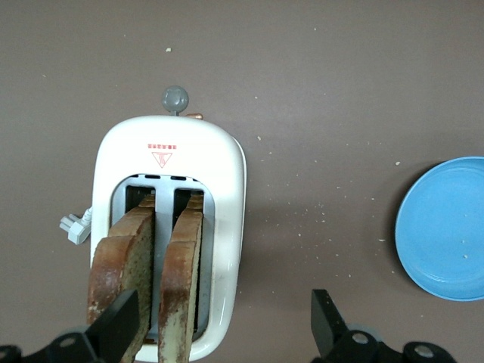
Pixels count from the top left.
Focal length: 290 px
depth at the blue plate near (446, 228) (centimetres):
40.8
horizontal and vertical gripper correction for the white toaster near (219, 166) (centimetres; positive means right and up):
[-1.1, +7.0]
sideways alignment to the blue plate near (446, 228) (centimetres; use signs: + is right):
+29.4
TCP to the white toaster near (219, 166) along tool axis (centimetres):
8.8
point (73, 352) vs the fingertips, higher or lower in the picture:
lower
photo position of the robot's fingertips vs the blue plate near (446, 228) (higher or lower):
lower
